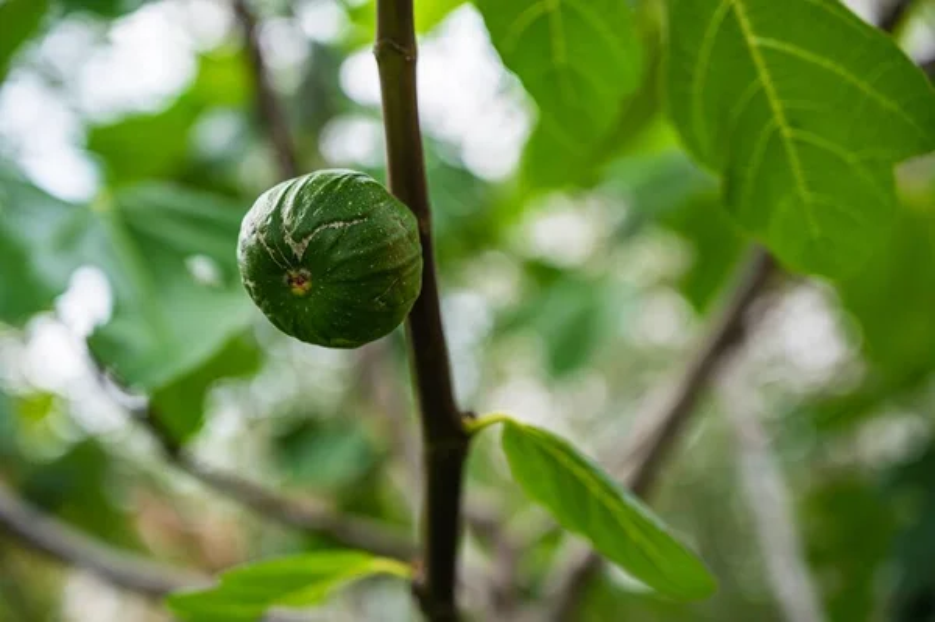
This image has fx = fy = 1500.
Q: Planning a pinch grasp on the unripe green fig: how wide is it?
Options: 3.6 cm | 6.0 cm | 10.1 cm
A: 3.6 cm
Q: From where this photo was taken, how far away is the green leaf at pixel (602, 512)?
Options: 9.3 cm | 34.1 cm | 17.8 cm | 4.8 cm
A: 34.1 cm
Q: Compute the depth of the unripe green fig in camera coordinates.
Options: 28.5 cm | 42.7 cm
A: 28.5 cm
